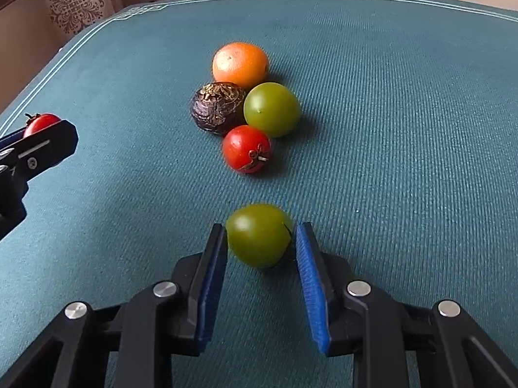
Question: Would a ruler show the small red tomato at (x=246, y=148) as wider than 6 centimeters? (yes/no)
Answer: no

Question: What's the depth of the dark wrinkled fruit at (x=218, y=108) in this frame in centimeters? Tell me briefly.
Answer: The camera is 19.0 centimeters from the dark wrinkled fruit at (x=218, y=108).

Question: The small red tomato at (x=246, y=148) — depth in centimeters? Tell me briefly.
Answer: It's 16.2 centimeters away.

Question: Tell me how far into the scene the green tomato at (x=259, y=235) sits, measured from the camera. Measure in centimeters. Tell me briefly.
Answer: It's roughly 11.7 centimeters from the lens.

